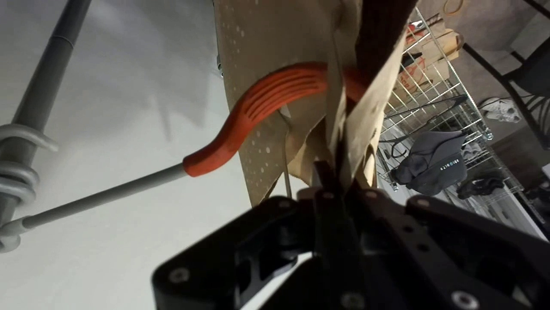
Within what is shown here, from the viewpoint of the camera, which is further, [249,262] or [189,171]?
[189,171]

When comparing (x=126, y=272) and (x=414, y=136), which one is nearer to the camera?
(x=126, y=272)

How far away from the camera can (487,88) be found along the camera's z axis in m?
2.48

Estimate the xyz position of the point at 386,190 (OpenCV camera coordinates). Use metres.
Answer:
(0.474, 0.151, 1.362)

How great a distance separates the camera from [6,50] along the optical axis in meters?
0.53

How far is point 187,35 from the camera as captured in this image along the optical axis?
3.301 ft

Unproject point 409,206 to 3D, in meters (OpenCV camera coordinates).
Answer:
(0.052, 0.020, 0.124)

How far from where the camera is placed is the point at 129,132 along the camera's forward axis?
62.1 centimetres

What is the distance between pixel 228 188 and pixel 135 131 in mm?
236

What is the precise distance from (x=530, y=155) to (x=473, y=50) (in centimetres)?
227.7

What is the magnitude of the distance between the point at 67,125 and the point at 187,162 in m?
0.46

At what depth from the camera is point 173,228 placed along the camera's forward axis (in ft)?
1.87

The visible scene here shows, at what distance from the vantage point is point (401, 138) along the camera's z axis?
3.498ft

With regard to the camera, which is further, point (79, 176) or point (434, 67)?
point (434, 67)

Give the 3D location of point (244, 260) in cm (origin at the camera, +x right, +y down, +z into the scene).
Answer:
(-1.0, 3.3, 10.1)

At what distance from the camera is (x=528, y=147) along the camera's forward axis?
3.46m

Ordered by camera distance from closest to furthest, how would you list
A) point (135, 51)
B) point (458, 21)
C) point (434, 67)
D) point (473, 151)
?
point (135, 51) → point (434, 67) → point (458, 21) → point (473, 151)

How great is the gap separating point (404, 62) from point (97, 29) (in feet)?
3.24

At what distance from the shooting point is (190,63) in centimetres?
92.8

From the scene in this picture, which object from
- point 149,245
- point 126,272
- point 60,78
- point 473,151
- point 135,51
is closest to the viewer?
point 60,78

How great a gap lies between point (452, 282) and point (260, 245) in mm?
60

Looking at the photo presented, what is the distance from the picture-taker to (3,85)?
49.3 cm

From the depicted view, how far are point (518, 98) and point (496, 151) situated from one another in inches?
72.65
